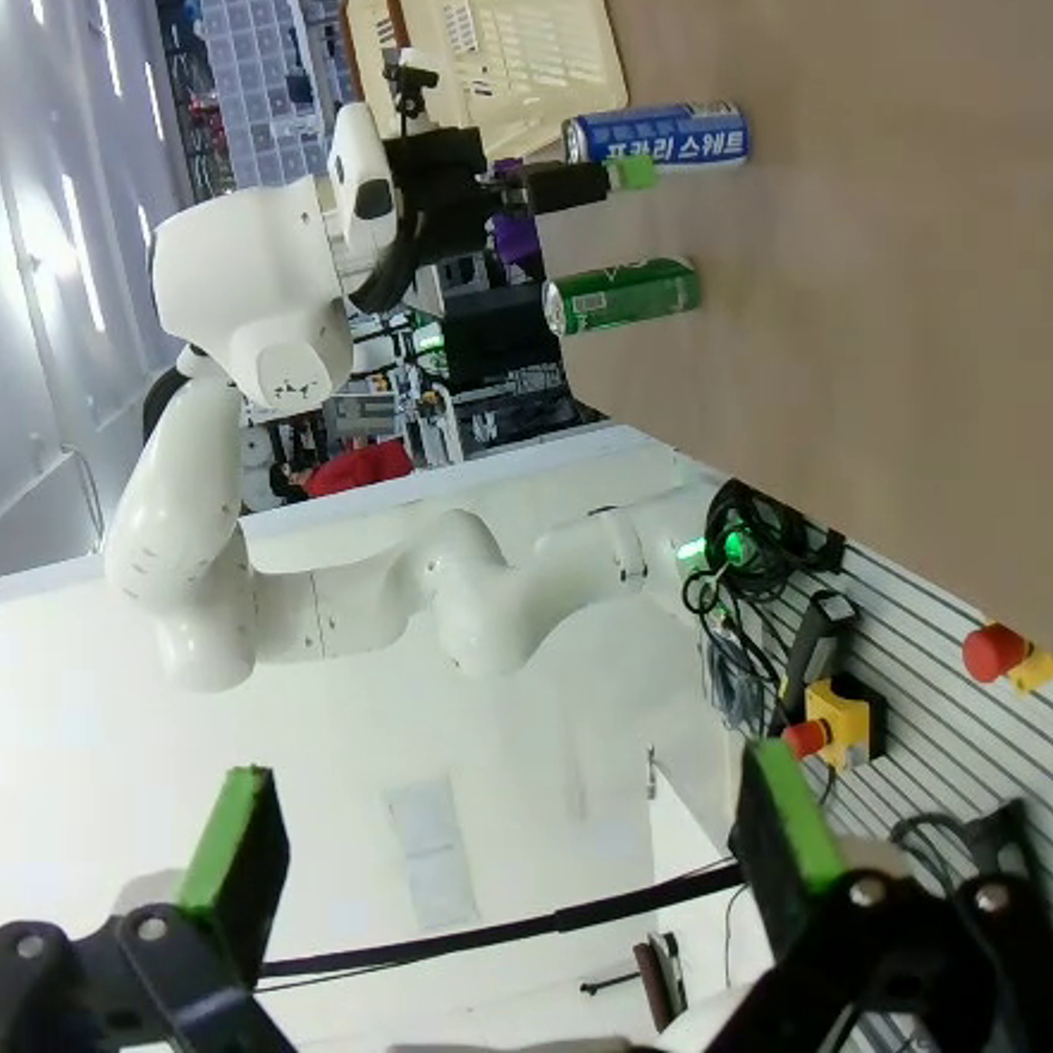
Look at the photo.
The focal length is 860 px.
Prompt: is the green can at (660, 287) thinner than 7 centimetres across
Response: yes

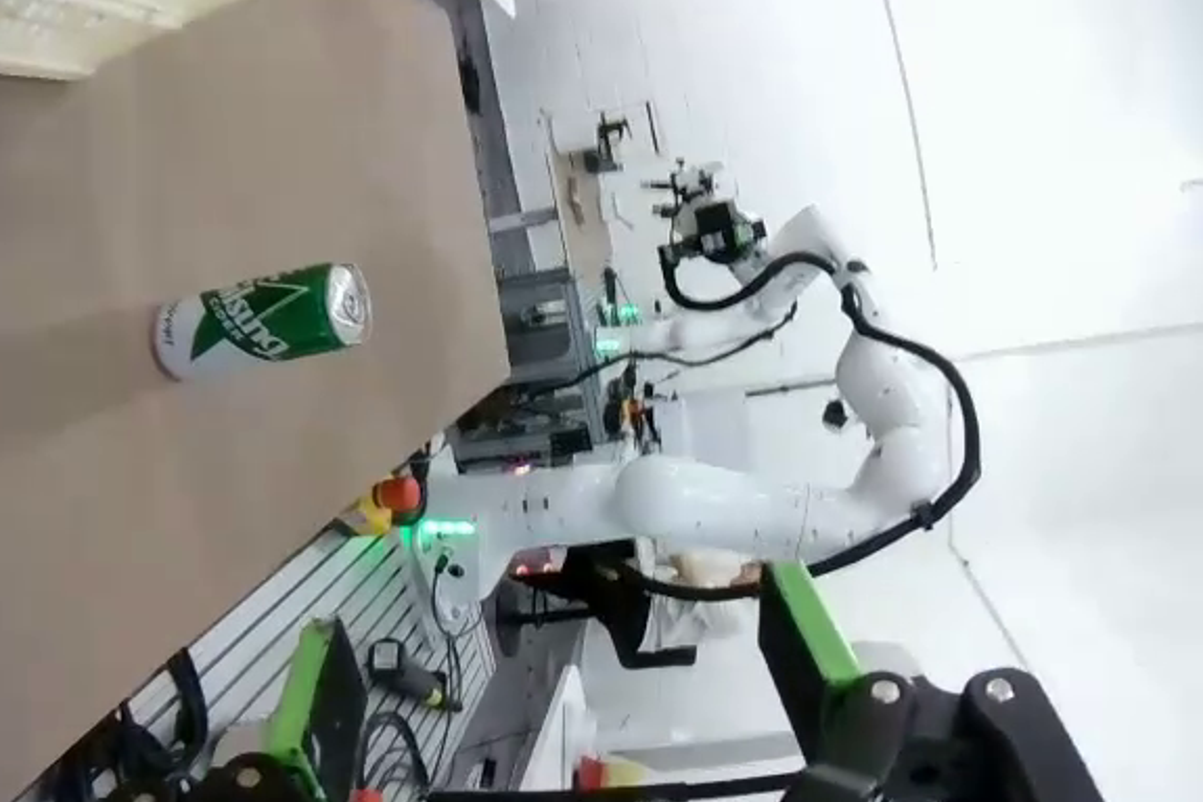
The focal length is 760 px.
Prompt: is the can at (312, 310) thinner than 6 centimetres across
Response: yes

